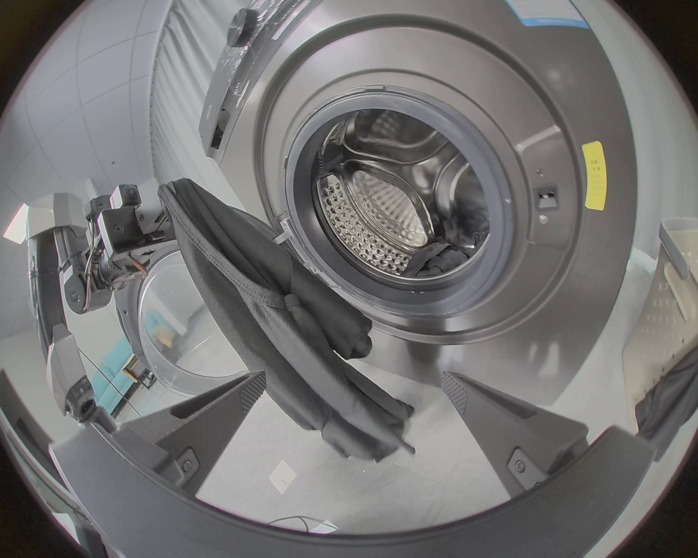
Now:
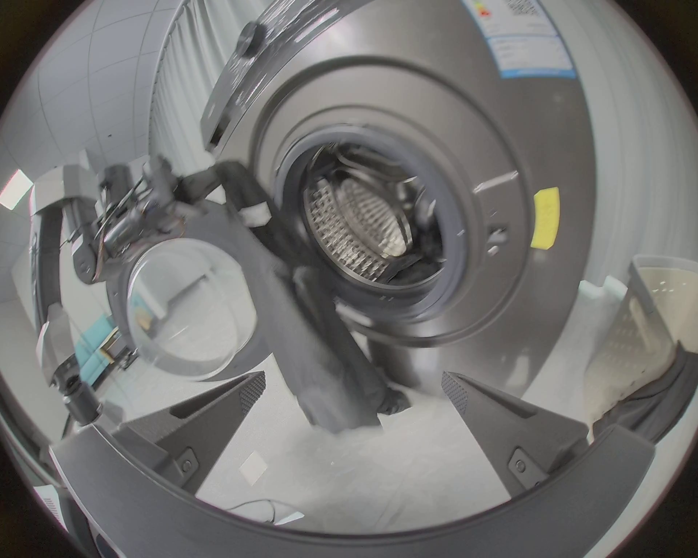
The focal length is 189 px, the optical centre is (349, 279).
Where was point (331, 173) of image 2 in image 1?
[340, 166]
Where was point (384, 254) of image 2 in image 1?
[406, 246]
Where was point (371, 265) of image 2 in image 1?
[393, 259]
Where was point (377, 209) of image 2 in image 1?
[392, 200]
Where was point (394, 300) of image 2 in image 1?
[427, 293]
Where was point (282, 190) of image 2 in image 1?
[293, 182]
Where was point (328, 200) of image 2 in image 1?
[340, 195]
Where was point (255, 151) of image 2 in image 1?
[260, 144]
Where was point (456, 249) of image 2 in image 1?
[502, 220]
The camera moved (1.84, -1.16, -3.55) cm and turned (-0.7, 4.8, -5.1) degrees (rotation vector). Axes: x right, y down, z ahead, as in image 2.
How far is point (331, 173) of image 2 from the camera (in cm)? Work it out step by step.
In image 1: (340, 166)
Lens distortion: too large to triangulate
Estimated depth ≈ 54.9 cm
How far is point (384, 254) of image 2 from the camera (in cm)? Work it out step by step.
In image 1: (406, 246)
Lens distortion: small
Without the rotation = (406, 246) rotated by (0.7, -4.8, 5.1) degrees = (392, 249)
Disparity in x = 392 - 384 = 8 px, too small to triangulate
Estimated depth ≈ 62.5 cm
